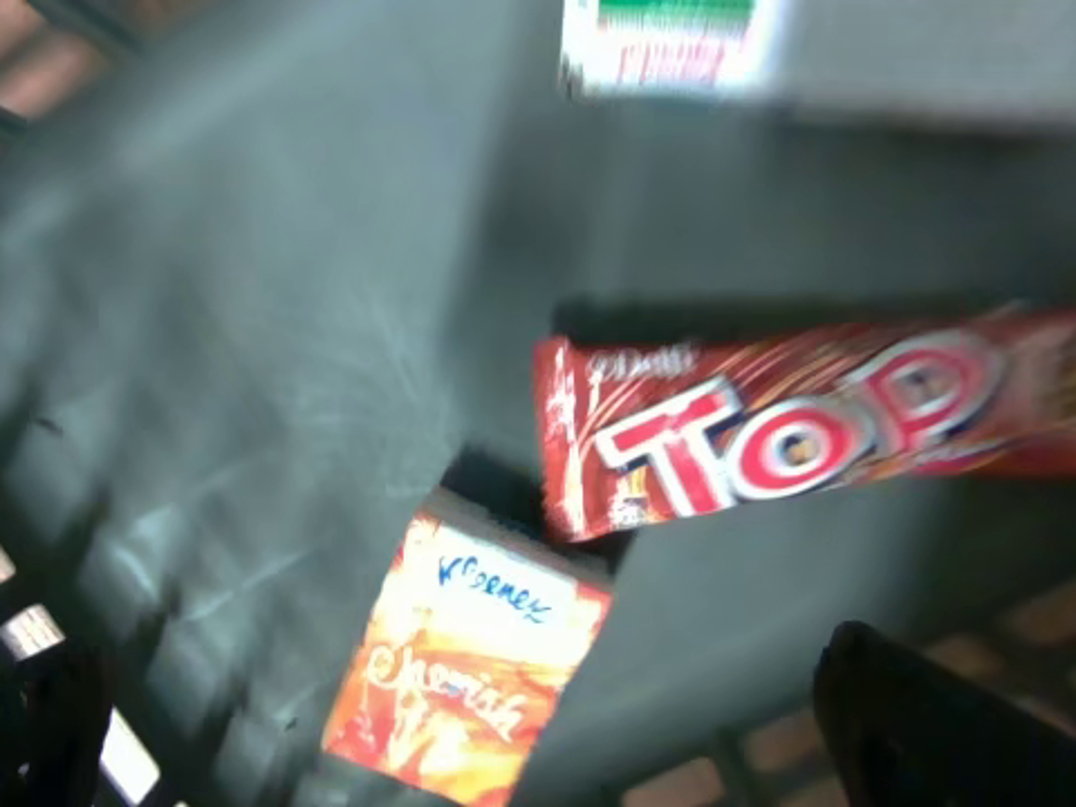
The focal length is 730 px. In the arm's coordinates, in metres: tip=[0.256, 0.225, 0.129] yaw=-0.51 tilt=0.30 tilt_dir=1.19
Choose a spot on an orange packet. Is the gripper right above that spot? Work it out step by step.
Orange packet: at (462, 671)
Spot straight below the gripper: (473, 466)
Error right in the image: about -0.002 m
Error up in the image: about -0.046 m
Image right, in the arm's axes = (cos(yaw), sin(yaw)) = (cos(-0.51), sin(-0.51)) = (0.873, -0.488)
Image up, in the arm's axes = (-sin(yaw), cos(yaw)) = (0.488, 0.873)
Move = error right * image right + error up * image up = -0.002 * (0.873, -0.488) + (-0.046) * (0.488, 0.873) = (-0.024, -0.039) m
Target = tip + move = (0.256, 0.225) + (-0.024, -0.039) = (0.232, 0.186) m
Length of the move = sqrt((-0.024)^2 + (-0.039)^2) = 0.046 m
Lined up (within 0.02 m)? 0.046 >= 0.02, so no
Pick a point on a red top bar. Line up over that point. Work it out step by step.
Red top bar: at (841, 427)
Spot straight below the gripper: (473, 466)
Error right in the image: about 0.085 m
Error up in the image: about 0.018 m
Image right, in the arm's axes = (cos(yaw), sin(yaw)) = (cos(-0.51), sin(-0.51)) = (0.873, -0.488)
Image up, in the arm's axes = (-sin(yaw), cos(yaw)) = (0.488, 0.873)
Move = error right * image right + error up * image up = 0.085 * (0.873, -0.488) + 0.018 * (0.488, 0.873) = (0.083, -0.026) m
Target = tip + move = (0.256, 0.225) + (0.083, -0.026) = (0.339, 0.199) m
Length of the move = sqrt(0.083^2 + (-0.026)^2) = 0.087 m
Lined up before the move (within 0.02 m)? 0.087 >= 0.02, so no
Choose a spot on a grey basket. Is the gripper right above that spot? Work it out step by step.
Grey basket: at (236, 337)
Spot straight below the gripper: (473, 466)
Error right in the image: about -0.066 m
Error up in the image: about 0.034 m
Image right, in the arm's axes = (cos(yaw), sin(yaw)) = (cos(-0.51), sin(-0.51)) = (0.873, -0.488)
Image up, in the arm's axes = (-sin(yaw), cos(yaw)) = (0.488, 0.873)
Move = error right * image right + error up * image up = -0.066 * (0.873, -0.488) + 0.034 * (0.488, 0.873) = (-0.041, 0.062) m
Target = tip + move = (0.256, 0.225) + (-0.041, 0.062) = (0.215, 0.287) m
Length of the move = sqrt((-0.041)^2 + 0.062^2) = 0.074 m
Lined up (within 0.02 m)? 0.074 >= 0.02, so no
